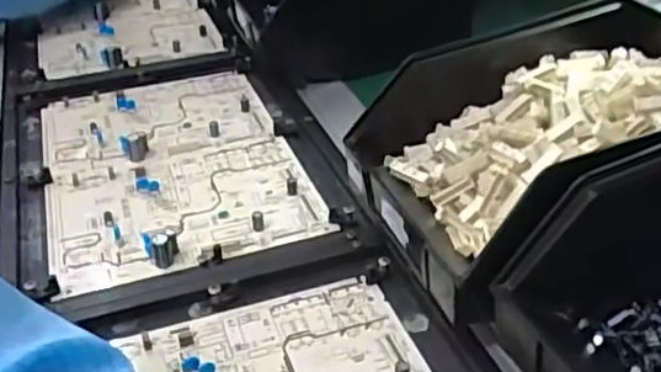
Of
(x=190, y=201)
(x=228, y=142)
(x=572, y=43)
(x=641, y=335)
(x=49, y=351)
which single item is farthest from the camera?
(x=228, y=142)

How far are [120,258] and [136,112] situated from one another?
20.9 cm

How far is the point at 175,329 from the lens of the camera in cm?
43.0

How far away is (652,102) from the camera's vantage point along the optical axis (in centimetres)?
42.3

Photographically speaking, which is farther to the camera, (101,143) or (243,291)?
(101,143)

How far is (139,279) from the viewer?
0.474 m

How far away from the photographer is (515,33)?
47.9 centimetres

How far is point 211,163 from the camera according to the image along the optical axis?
1.932 feet

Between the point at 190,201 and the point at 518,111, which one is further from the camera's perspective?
the point at 190,201

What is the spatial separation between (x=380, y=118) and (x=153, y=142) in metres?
0.235

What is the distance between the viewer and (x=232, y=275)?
1.505 feet

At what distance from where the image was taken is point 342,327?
1.417 feet

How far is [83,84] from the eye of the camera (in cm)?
70.4

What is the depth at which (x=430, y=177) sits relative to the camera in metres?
0.455

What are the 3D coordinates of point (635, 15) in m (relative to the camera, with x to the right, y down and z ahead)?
(0.210, -0.117, 0.494)

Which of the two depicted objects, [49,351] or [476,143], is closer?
[49,351]

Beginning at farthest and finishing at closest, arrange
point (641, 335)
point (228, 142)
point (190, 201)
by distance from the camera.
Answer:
1. point (228, 142)
2. point (190, 201)
3. point (641, 335)

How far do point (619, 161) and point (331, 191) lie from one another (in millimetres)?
250

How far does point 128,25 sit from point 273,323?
0.542 meters

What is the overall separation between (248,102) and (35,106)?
0.211 metres

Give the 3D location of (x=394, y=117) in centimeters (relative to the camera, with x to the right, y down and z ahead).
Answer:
(4.4, -4.8, 49.5)

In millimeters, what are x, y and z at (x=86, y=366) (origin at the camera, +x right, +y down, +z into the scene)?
(-91, 68, 265)

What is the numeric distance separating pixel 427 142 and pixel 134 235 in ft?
0.711
